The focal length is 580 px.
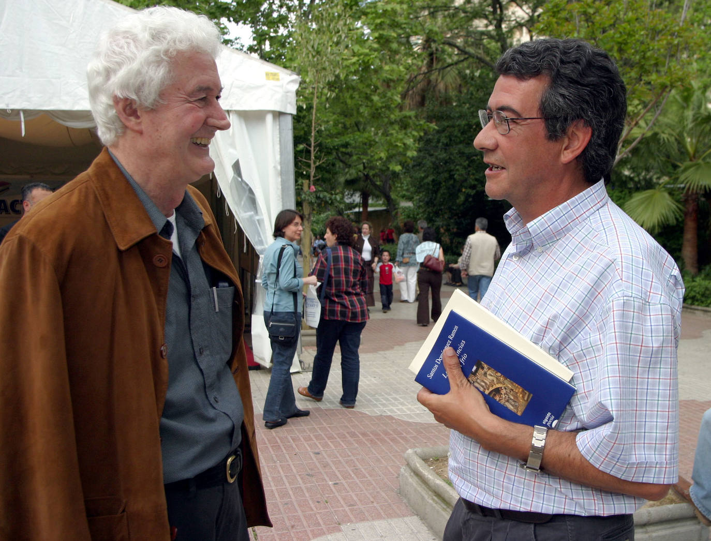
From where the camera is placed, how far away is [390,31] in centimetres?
1209

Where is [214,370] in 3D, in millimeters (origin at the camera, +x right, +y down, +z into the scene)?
(-406, 288, 1679)

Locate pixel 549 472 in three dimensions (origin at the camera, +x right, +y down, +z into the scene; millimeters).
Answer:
(467, 486, 1402)

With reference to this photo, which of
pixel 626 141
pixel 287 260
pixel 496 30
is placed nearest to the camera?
pixel 287 260

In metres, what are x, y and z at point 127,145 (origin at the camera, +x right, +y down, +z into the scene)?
(-0.60, -0.33, 1.52)

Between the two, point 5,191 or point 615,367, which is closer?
point 615,367

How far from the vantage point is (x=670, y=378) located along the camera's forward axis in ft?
4.30

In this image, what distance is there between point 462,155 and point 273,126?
1186 centimetres

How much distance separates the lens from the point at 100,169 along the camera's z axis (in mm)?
1464

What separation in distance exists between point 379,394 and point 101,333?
5.36 m

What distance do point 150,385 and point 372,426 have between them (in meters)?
4.23

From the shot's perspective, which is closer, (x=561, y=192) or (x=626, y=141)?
(x=561, y=192)

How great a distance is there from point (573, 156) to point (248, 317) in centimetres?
923

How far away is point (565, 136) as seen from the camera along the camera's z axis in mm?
1526

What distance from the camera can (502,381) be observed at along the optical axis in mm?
1464

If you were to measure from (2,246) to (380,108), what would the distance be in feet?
37.5

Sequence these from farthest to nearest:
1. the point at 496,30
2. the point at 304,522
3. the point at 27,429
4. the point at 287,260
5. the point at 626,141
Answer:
the point at 496,30 → the point at 626,141 → the point at 287,260 → the point at 304,522 → the point at 27,429

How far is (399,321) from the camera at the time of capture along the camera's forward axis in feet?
36.9

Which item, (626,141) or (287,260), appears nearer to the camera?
(287,260)

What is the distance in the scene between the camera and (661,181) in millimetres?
13289

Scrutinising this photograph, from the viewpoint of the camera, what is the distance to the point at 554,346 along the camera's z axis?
142cm

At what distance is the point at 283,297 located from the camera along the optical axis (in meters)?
5.30

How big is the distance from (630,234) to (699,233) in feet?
47.1
